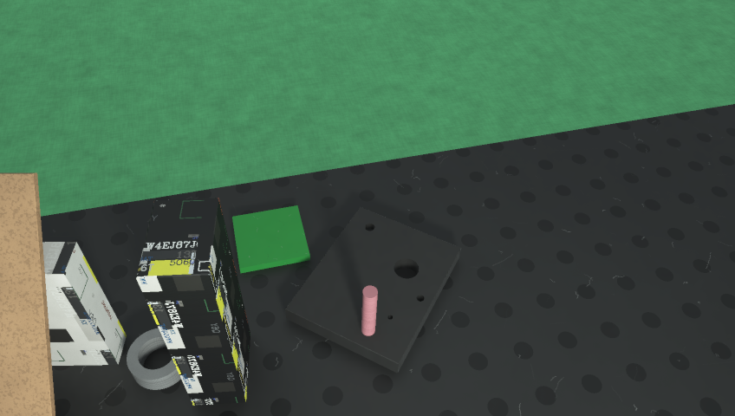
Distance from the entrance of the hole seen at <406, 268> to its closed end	1.6 cm
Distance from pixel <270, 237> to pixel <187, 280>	25.2 cm
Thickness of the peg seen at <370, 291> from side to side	1.3 cm
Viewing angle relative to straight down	43°
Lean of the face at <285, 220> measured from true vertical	90°
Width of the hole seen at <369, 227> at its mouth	1.1 cm
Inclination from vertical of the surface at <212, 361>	0°
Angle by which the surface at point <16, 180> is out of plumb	40°
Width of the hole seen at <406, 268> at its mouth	2.5 cm
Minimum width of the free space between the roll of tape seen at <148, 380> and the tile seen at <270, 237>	9.1 cm
